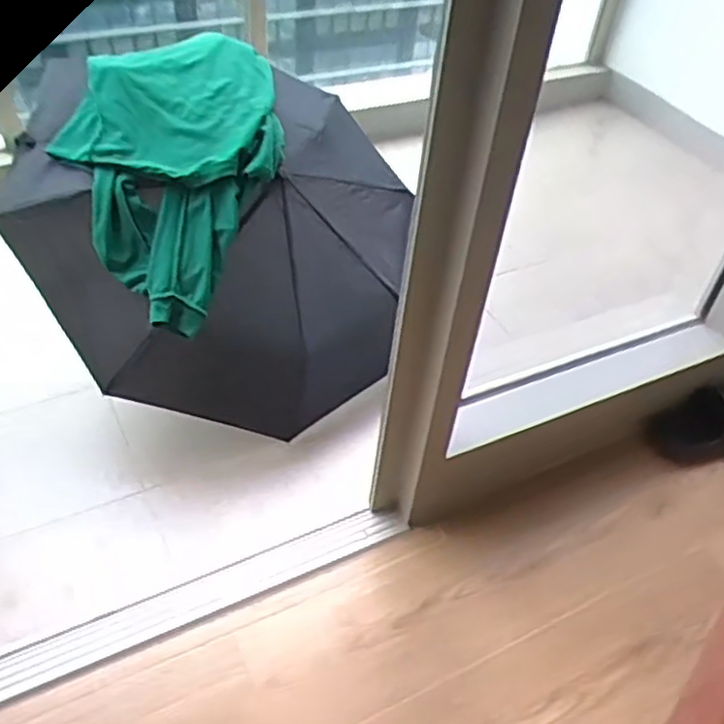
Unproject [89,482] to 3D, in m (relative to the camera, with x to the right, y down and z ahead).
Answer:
(-0.488, 0.217, 1.311)

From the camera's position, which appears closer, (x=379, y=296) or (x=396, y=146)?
(x=379, y=296)

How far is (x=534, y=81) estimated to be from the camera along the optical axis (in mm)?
758

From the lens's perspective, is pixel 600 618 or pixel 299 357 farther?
pixel 299 357

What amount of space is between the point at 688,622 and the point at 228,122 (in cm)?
113.7

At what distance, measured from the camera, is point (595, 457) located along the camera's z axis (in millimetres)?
1457

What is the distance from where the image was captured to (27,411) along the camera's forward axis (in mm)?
1287

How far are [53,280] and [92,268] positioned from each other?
0.294ft

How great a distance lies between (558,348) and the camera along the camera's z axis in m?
1.565

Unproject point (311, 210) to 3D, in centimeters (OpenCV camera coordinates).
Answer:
(-9.4, -28.1, 135.3)

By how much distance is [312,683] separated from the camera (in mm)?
1094

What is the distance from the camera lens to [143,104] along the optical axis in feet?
3.955

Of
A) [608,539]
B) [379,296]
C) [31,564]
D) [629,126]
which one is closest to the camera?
[31,564]

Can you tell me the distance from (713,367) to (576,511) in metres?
0.417

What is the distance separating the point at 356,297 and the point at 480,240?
1.939 feet

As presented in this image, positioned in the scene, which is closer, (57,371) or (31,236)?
(31,236)

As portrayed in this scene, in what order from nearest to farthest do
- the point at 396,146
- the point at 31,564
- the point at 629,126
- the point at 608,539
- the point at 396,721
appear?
the point at 396,721
the point at 31,564
the point at 608,539
the point at 396,146
the point at 629,126

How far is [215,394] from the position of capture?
4.400 ft

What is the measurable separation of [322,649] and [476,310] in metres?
0.581

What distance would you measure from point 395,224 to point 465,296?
588mm

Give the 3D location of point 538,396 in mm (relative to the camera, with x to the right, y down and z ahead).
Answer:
(324, 63, 1343)

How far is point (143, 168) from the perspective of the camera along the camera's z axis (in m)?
1.158

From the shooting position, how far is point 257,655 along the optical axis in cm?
111.8
